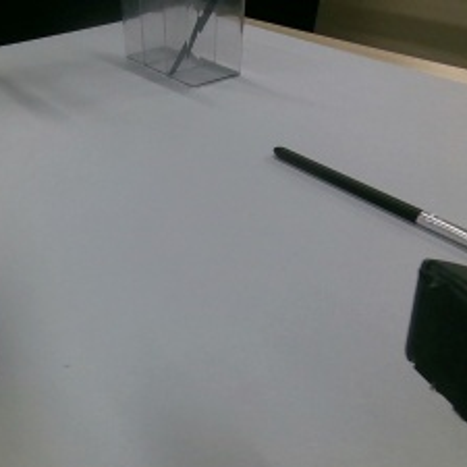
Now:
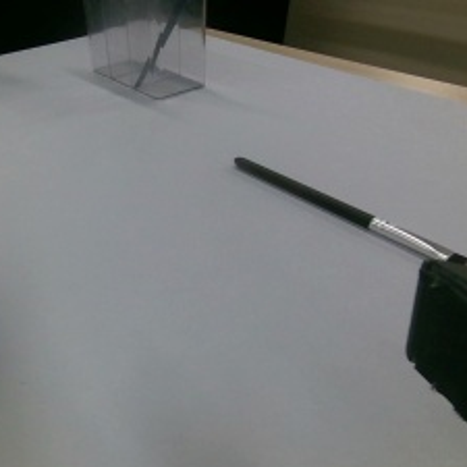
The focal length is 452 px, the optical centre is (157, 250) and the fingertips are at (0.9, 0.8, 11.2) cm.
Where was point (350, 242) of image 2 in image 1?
[394, 236]
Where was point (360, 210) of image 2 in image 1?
[407, 204]
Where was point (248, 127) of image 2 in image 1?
[285, 116]
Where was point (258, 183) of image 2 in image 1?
[300, 174]
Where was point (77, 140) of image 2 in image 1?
[113, 126]
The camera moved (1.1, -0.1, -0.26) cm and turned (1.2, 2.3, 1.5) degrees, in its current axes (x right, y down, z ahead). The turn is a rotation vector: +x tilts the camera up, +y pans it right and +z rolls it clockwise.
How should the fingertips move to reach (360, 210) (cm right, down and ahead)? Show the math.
Match in image 1: (407, 204)
Lens distortion: small, but the point shifts too little to triangulate reliably
Depth by eye ≈ 24.2 cm
Right of the camera = (x − centre x) × depth ÷ focal length = (360 − 157) × 24.2 ÷ 452 = 10.9 cm
Down from the camera = (y − centre y) × depth ÷ focal length = (210 − 250) × 24.2 ÷ 452 = -2.1 cm
From the fingertips = (right, down, depth) − fingertips = (10.9, -2.1, 24.2) − (0.9, 0.8, 11.2) = (10.0, -2.9, 13.0) cm
If I closed now, would that point be between the fingertips? no
